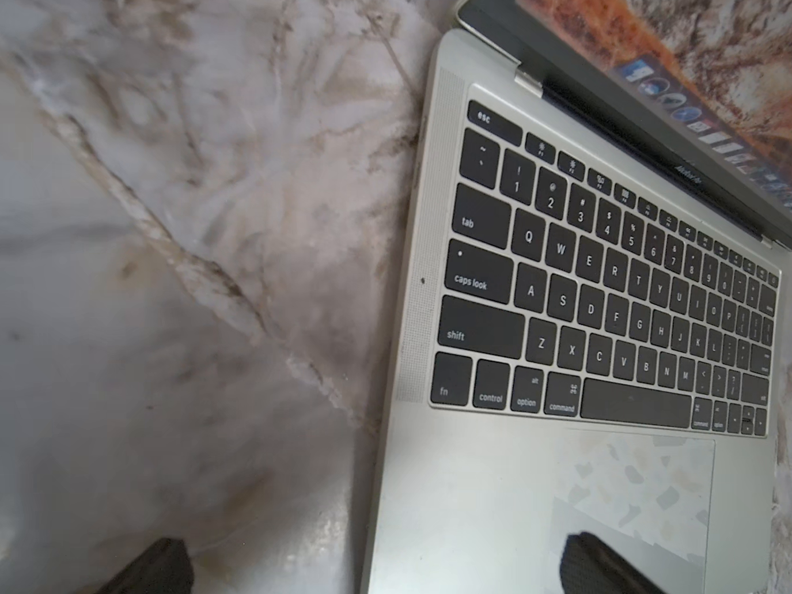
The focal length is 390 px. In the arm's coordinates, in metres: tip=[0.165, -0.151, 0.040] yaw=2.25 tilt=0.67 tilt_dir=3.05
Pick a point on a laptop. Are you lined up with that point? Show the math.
Laptop: pixel (488, 485)
Spot straight below the gripper: (333, 508)
Offset right in the image ~ 0.059 m
Offset up in the image ~ -0.003 m
Image right, in the arm's axes = (cos(yaw), sin(yaw)) = (cos(2.25), sin(2.25)) = (-0.628, 0.778)
Image up, in the arm's axes = (-sin(yaw), cos(yaw)) = (-0.778, -0.628)
Move = offset right * image right + offset up * image up = 0.059 * (-0.628, 0.778) + (-0.003) * (-0.778, -0.628) = (-0.035, 0.048) m
New position = tip + move = (0.165, -0.151) + (-0.035, 0.048) = (0.130, -0.103) m
Length of the move = sqrt((-0.035)**2 + 0.048**2) = 0.059 m
Lined up (within 0.02 m)? 0.059 >= 0.02, so no
